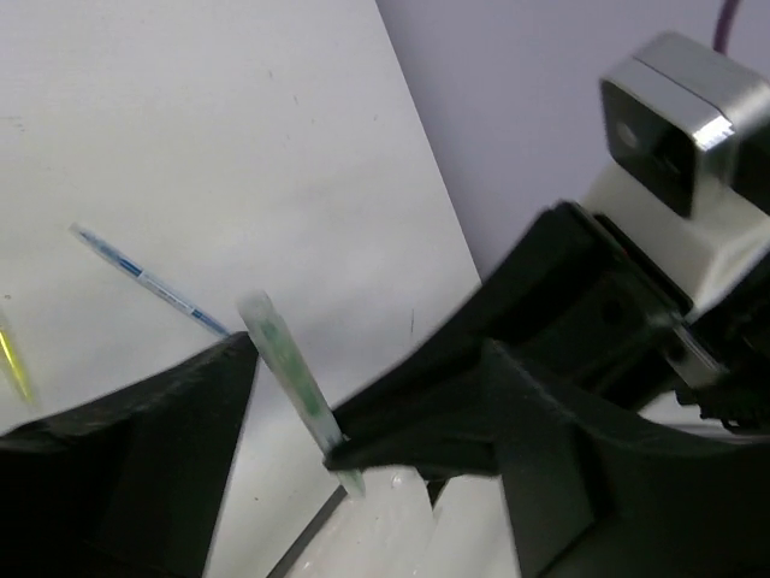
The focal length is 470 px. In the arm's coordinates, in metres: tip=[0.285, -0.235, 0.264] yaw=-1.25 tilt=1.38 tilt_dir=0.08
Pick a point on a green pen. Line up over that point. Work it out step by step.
Green pen: at (289, 369)
Spot straight below the gripper: (67, 409)
Error right in the picture ~ -0.025 m (measured parallel to the ground, though from here the point appears right of the landing spot)
Error up in the picture ~ -0.012 m (measured parallel to the ground, though from here the point appears above the landing spot)
Picture right, in the arm's axes = (cos(yaw), sin(yaw)) = (cos(-1.25), sin(-1.25)) = (0.315, -0.949)
Picture up, in the arm's axes = (-sin(yaw), cos(yaw)) = (0.949, 0.315)
Move = error right * picture right + error up * picture up = -0.025 * (0.315, -0.949) + (-0.012) * (0.949, 0.315) = (-0.019, 0.020) m
Goal = tip + move = (0.285, -0.235) + (-0.019, 0.020) = (0.266, -0.215) m
Length of the move = sqrt((-0.019)**2 + 0.020**2) = 0.028 m
Lined up before the move (within 0.02 m)? 0.028 >= 0.02, so no
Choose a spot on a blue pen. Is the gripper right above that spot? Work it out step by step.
Blue pen: at (144, 279)
Spot straight below the gripper: (67, 409)
Error right in the picture ~ 0.028 m
Error up in the picture ~ 0.098 m
Picture right, in the arm's axes = (cos(yaw), sin(yaw)) = (cos(-1.25), sin(-1.25)) = (0.315, -0.949)
Picture up, in the arm's axes = (-sin(yaw), cos(yaw)) = (0.949, 0.315)
Move = error right * picture right + error up * picture up = 0.028 * (0.315, -0.949) + 0.098 * (0.949, 0.315) = (0.102, 0.004) m
Goal = tip + move = (0.285, -0.235) + (0.102, 0.004) = (0.387, -0.231) m
Length of the move = sqrt(0.102**2 + 0.004**2) = 0.102 m
Lined up (within 0.02 m)? 0.102 >= 0.02, so no
